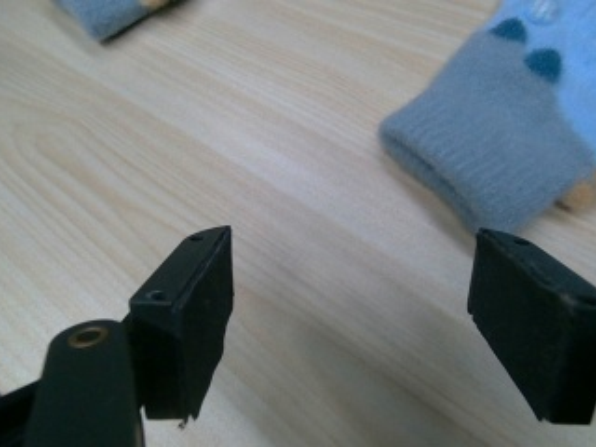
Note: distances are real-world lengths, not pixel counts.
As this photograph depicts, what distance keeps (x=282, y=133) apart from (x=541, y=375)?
0.12 meters

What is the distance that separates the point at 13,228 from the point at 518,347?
170mm

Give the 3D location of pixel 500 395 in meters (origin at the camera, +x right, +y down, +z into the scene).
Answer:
(0.056, 0.047, 0.109)

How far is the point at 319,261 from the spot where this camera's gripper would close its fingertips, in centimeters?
2.2

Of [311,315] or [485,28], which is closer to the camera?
[311,315]

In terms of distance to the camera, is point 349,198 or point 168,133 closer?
point 349,198

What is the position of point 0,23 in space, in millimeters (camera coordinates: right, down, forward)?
(-150, -102, 209)

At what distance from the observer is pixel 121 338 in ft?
0.21

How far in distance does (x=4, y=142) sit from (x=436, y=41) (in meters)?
0.19

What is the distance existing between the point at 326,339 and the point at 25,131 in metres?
0.15

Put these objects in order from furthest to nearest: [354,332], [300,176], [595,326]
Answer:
[300,176] → [354,332] → [595,326]

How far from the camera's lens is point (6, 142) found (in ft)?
0.57

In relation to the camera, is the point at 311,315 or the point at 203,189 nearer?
the point at 311,315

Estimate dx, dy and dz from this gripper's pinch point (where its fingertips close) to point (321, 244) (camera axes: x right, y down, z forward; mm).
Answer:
(-5, -1, 23)

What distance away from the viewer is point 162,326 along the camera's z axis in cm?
6.6

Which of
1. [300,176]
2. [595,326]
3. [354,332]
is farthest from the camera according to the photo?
[300,176]

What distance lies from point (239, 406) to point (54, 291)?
77mm

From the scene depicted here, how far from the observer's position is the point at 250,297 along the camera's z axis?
0.13 metres

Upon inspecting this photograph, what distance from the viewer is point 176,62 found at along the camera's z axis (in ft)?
0.59

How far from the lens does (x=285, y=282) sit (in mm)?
131

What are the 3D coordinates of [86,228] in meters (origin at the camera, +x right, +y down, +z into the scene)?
(-0.077, 0.002, 0.150)

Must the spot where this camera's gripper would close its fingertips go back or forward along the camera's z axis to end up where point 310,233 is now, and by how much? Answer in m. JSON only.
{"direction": "forward", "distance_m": 0.025}

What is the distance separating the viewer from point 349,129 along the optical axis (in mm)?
152

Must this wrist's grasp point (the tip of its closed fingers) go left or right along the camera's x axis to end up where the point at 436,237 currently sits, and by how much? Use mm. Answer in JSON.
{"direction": "right", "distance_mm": 32}

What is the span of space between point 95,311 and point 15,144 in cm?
8.9

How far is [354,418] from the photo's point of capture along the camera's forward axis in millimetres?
112

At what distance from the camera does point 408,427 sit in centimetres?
10.9
